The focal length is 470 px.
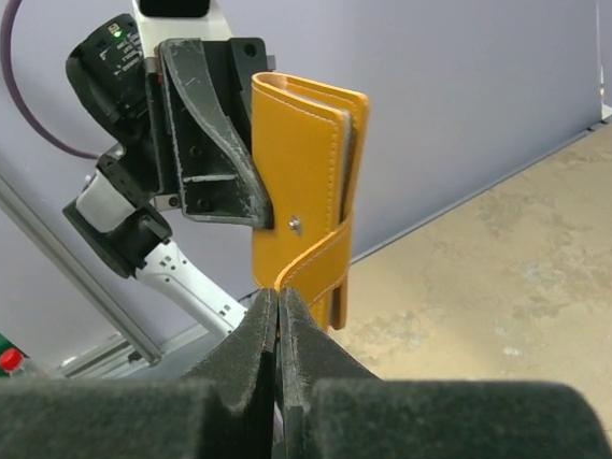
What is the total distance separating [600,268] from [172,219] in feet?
2.236

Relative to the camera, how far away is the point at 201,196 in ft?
0.882

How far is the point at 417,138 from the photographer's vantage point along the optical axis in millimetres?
887

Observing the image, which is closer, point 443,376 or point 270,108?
point 270,108

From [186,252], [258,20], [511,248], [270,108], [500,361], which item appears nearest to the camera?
[270,108]

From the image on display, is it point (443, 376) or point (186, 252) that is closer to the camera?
point (443, 376)

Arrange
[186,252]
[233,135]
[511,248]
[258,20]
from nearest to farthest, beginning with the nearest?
1. [233,135]
2. [258,20]
3. [511,248]
4. [186,252]

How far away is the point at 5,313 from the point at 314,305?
0.999 m

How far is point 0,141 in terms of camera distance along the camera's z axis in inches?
26.85

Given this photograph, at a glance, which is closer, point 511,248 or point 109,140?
point 109,140

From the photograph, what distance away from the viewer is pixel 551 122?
95.2 cm

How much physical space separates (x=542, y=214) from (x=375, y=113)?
332 millimetres

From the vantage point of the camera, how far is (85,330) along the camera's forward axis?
980 mm

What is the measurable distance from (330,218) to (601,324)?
0.595 meters

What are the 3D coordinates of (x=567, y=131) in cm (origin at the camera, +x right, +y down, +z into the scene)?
(52.7, -19.7, 97.4)

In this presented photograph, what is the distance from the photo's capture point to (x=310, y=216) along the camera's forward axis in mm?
184

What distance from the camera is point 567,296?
0.669 m

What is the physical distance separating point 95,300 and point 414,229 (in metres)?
0.614

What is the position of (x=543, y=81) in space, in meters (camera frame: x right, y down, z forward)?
(0.445, -0.278, 0.905)

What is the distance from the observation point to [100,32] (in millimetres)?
311

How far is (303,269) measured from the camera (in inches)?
6.97

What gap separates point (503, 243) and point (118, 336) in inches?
30.75

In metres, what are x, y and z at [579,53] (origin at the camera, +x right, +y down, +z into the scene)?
(0.506, -0.327, 0.899)
